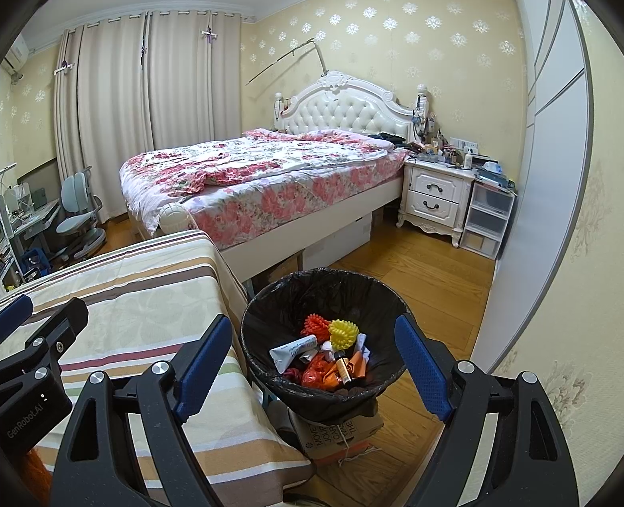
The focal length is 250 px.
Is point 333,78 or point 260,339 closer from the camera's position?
point 260,339

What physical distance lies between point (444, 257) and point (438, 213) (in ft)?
1.089

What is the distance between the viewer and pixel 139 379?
0.059 meters

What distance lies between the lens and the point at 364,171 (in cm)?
129.5

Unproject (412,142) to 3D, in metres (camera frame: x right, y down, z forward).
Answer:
(0.777, -0.858, 1.648)

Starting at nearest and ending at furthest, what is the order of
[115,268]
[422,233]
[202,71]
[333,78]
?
1. [115,268]
2. [422,233]
3. [333,78]
4. [202,71]

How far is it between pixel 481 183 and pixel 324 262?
3.903 ft

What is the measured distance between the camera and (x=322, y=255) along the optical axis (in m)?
1.355

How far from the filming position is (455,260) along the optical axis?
1.460 m

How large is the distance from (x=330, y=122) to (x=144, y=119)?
2093 mm

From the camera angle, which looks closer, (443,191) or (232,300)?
(232,300)

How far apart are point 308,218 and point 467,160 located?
1.346 m

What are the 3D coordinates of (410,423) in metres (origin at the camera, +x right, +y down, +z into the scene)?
(0.329, 0.574, 0.635)

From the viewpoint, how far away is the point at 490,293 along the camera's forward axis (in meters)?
1.117

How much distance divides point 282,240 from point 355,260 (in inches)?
24.22

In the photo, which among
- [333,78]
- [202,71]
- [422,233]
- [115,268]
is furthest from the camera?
[202,71]

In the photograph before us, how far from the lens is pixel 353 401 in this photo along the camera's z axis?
252mm

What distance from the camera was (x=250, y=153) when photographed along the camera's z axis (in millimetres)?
1303

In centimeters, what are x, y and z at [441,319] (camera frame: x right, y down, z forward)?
(62.3, 32.0, 103.7)

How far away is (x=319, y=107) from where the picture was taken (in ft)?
7.477

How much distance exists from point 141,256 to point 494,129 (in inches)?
88.19

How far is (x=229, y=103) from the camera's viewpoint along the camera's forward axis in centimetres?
270.2

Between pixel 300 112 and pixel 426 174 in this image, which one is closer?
pixel 426 174
